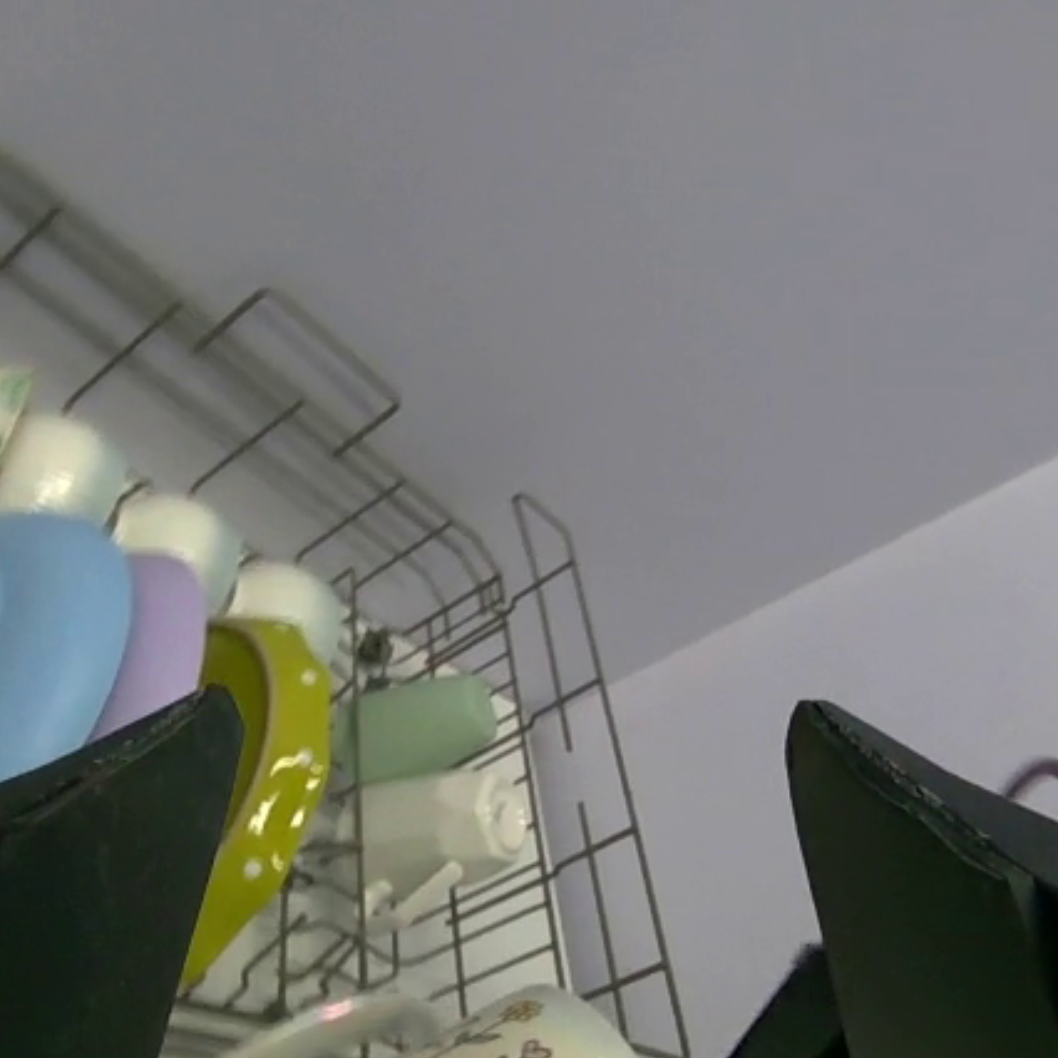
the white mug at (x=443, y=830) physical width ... 7.6 cm
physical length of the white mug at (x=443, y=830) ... 11.6 cm
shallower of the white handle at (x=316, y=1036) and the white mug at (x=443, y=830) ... The white handle
